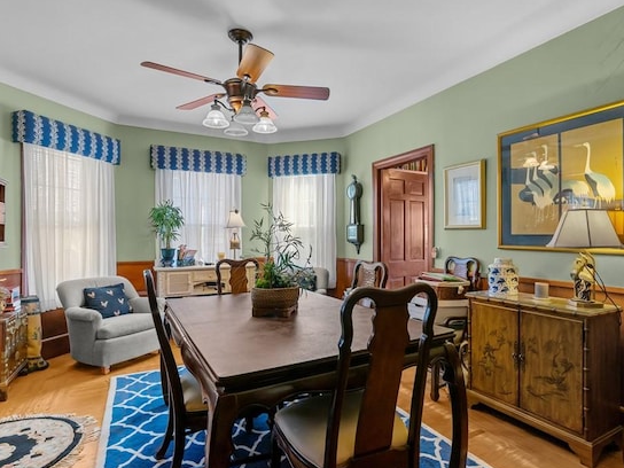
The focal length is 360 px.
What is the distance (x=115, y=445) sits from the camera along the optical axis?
2.29 metres

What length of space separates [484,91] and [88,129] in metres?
4.41

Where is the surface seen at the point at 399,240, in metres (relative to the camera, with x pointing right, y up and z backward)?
(1.15, -0.08, -4.65)

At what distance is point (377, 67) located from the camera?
3355 millimetres

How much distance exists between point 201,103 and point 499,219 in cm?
270

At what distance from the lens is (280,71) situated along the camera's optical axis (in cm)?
345

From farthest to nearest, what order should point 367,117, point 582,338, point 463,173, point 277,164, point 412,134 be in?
point 277,164 > point 367,117 > point 412,134 > point 463,173 > point 582,338

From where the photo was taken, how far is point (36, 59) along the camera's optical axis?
3325mm

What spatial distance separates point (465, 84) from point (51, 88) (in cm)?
423

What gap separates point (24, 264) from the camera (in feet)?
12.5

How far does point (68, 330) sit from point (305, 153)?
3635 mm

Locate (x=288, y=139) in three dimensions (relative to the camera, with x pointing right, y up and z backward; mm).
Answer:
(-347, 1444, -5524)

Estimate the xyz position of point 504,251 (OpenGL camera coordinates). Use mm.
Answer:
(1601, -147, -2929)

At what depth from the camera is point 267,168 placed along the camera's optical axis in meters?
5.70

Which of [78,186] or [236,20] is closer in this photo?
[236,20]

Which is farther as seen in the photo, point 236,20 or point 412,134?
point 412,134

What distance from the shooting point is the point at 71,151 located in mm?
4193

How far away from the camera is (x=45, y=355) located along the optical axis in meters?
3.98

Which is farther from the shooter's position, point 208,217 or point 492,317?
point 208,217

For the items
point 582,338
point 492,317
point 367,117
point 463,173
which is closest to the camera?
point 582,338

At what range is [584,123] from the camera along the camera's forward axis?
2342 mm

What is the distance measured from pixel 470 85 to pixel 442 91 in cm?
36

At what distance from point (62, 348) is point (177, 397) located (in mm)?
3252
